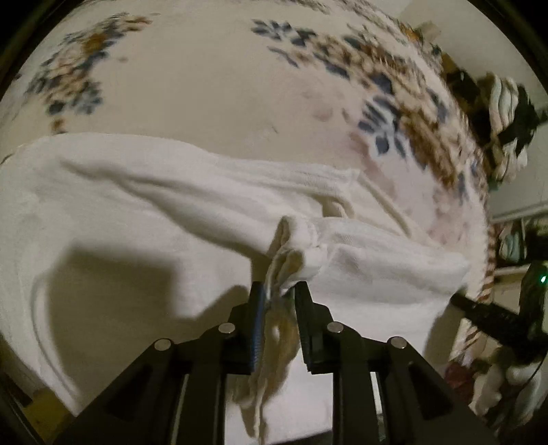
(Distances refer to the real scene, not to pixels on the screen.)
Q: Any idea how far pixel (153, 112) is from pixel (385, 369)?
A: About 198 mm, straight-line.
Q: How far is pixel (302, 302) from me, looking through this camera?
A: The camera is 96 mm from pixel (302, 302).
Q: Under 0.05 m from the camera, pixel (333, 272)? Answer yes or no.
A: No
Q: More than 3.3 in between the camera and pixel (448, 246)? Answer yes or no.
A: Yes
